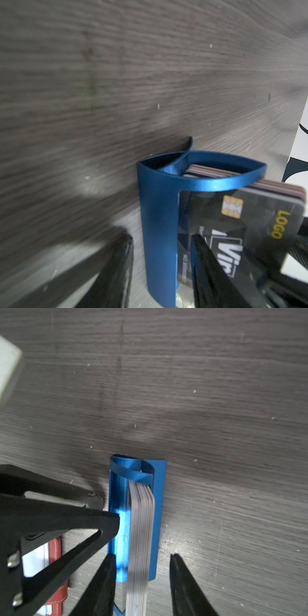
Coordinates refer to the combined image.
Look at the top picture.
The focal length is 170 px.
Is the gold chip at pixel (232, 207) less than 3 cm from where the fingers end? no
